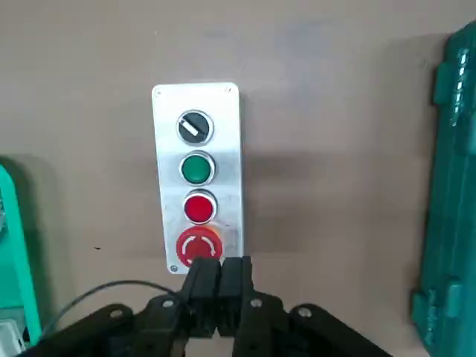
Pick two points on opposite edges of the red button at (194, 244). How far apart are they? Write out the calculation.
Actual span ~ 3.7 cm
Edges: (176, 250), (219, 238)
Span in pixels = sqrt((219 - 176)**2 + (250 - 238)**2) = 45 px
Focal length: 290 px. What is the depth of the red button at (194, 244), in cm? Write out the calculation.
Depth = focal length * actual span / span in pixels = 290 * 3.7 / 45 = 23.8 cm
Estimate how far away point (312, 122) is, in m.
0.300
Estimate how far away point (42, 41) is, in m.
0.289
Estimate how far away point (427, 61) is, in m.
0.284
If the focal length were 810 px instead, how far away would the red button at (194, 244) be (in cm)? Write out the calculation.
Depth = focal length * actual span / span in pixels = 810 * 3.7 / 45 = 66.6 cm
